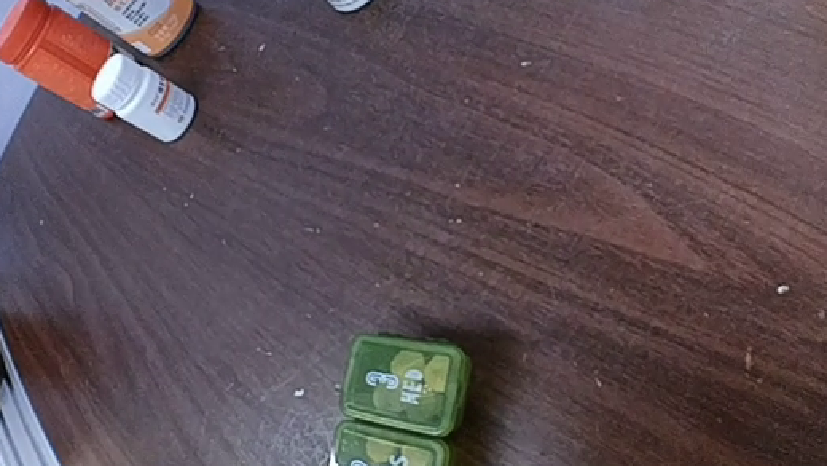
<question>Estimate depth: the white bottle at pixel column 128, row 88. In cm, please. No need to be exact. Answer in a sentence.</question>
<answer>From where the picture was taken, the white bottle at pixel column 128, row 88 is about 26cm away.</answer>
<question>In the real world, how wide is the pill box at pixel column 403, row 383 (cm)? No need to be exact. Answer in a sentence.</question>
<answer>The real width of the pill box at pixel column 403, row 383 is roughly 3cm.</answer>
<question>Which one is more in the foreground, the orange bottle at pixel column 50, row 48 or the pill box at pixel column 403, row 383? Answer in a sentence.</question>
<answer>Checking the orange bottle at pixel column 50, row 48 against the pill box at pixel column 403, row 383, the one with less depth is the pill box.</answer>
